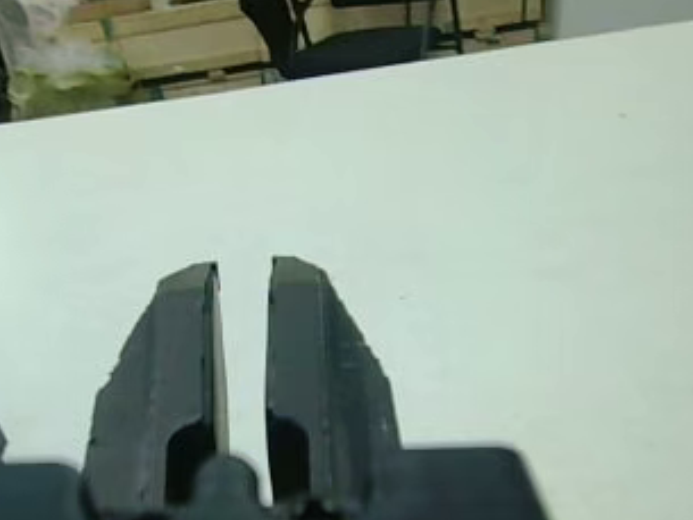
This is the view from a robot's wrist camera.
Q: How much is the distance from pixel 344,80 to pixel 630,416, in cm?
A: approximately 49.5cm
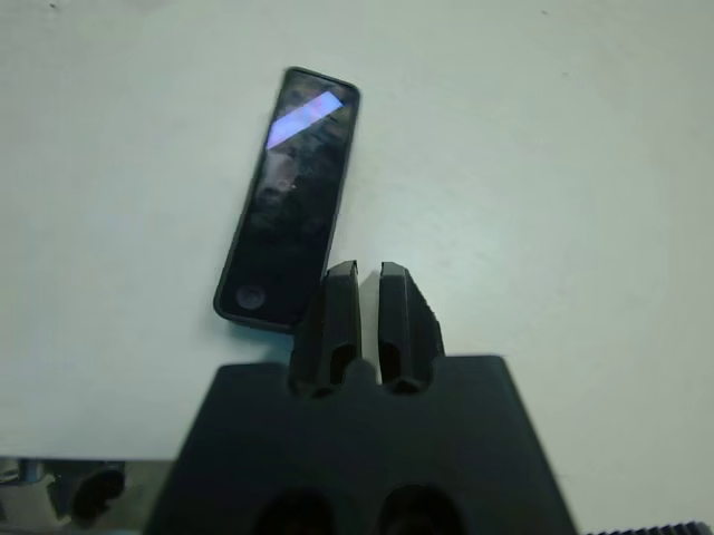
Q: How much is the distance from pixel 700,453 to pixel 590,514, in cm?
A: approximately 6.1cm
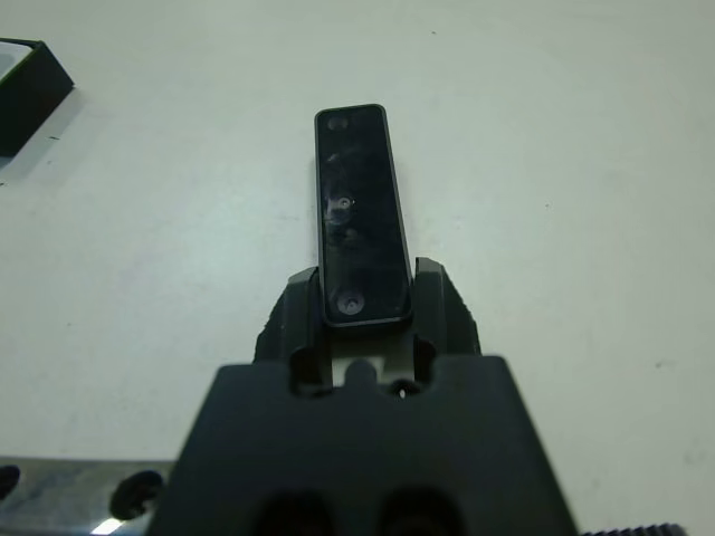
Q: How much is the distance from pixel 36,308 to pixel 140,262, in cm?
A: approximately 4.5cm
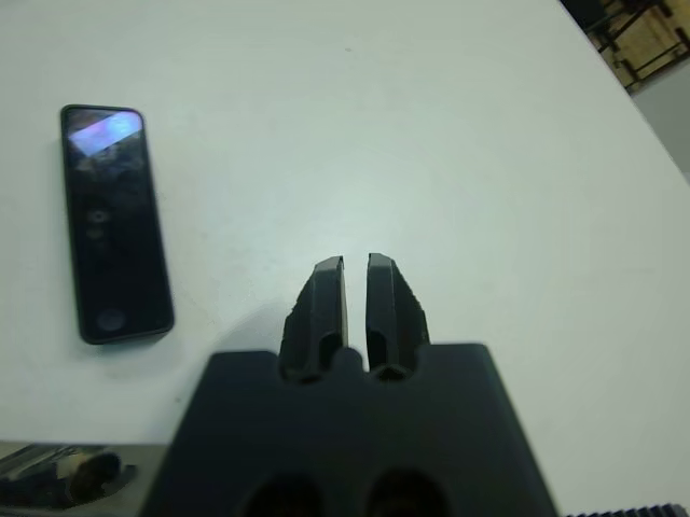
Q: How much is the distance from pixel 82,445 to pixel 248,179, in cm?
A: approximately 12.4cm
